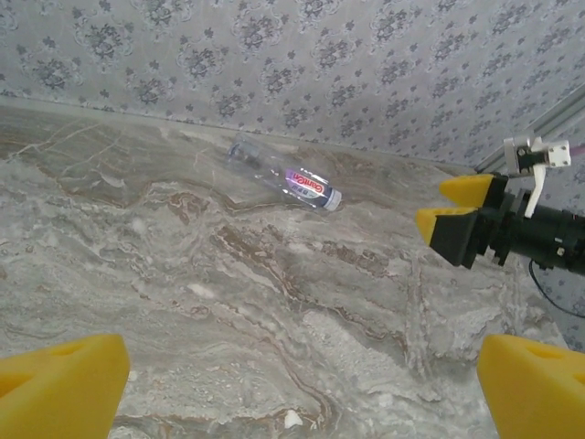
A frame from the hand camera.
Not the pixel distance, the real one: how far is the spot at pixel (x=476, y=75) from the spot at pixel (x=15, y=358) (millimeters)?
roughly 705 millimeters

Determine whether the spot at pixel (x=311, y=193) is located at a distance greater than 1200 millimeters from the camera. (yes/no)
No

In terms of distance to the camera, which is greater: the spot at pixel (x=198, y=351) or the spot at pixel (x=476, y=75)?
Probably the spot at pixel (x=476, y=75).

